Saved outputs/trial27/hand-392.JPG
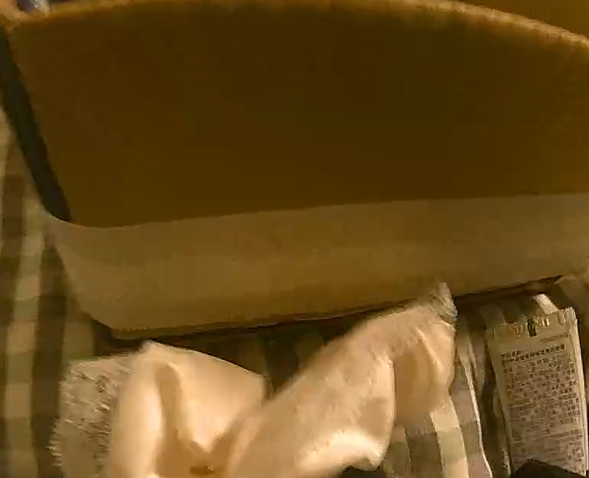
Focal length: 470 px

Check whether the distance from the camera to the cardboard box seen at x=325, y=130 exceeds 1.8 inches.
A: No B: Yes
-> B
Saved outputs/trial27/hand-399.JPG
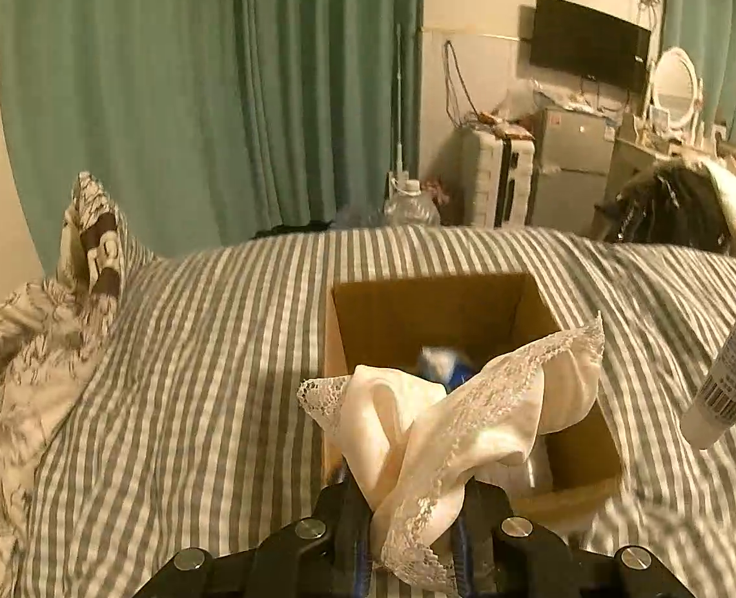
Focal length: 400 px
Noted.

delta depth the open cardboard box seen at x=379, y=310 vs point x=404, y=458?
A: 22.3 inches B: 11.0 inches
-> B
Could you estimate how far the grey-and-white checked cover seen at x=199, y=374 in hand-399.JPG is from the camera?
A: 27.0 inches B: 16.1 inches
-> B
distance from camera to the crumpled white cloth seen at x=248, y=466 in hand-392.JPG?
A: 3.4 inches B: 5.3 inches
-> A
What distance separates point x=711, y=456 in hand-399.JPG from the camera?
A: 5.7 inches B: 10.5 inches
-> B
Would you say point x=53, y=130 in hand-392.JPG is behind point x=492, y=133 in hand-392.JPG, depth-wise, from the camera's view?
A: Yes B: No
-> B
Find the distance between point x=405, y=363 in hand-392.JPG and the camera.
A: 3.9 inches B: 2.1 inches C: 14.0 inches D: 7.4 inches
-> A
